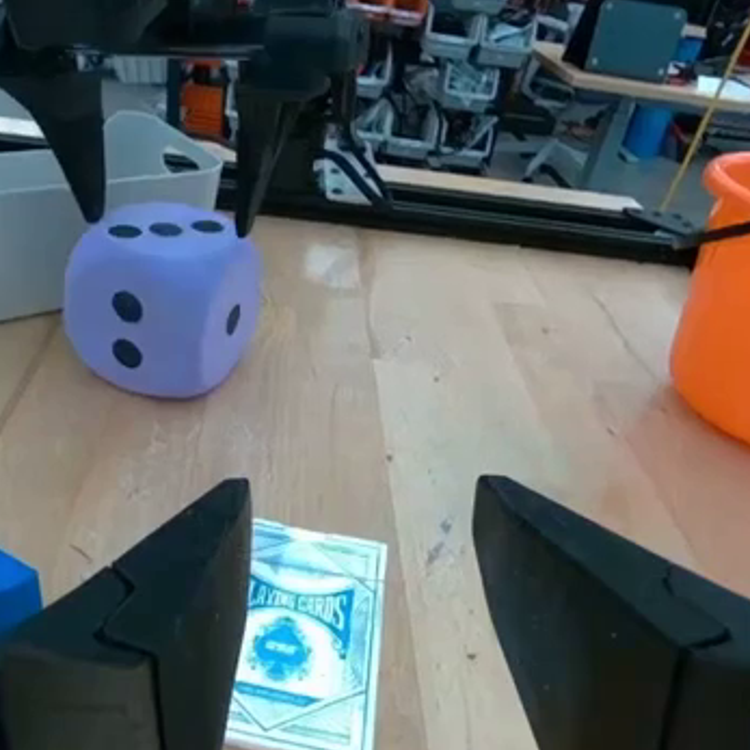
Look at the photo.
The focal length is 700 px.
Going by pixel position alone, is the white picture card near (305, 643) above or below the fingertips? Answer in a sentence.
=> The white picture card near (305, 643) appears below the fingertips in the camera image.
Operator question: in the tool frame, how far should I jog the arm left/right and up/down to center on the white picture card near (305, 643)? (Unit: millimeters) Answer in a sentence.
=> It's 6 mm to the left and 109 mm down in the gripper's frame.
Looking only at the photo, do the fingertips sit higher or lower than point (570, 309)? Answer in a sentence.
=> In the photo, the fingertips appear lower than point (570, 309).
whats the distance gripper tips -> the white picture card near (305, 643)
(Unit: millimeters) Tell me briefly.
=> About 144 mm straight-line.
